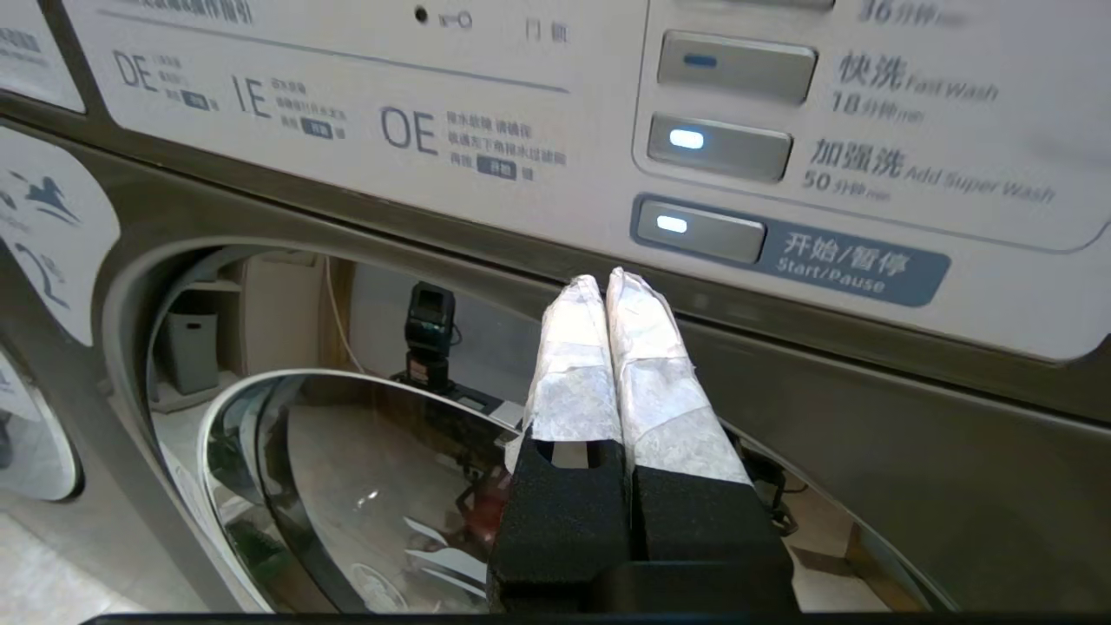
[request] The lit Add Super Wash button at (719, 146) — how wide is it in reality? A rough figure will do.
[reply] Close to 0.01 m.
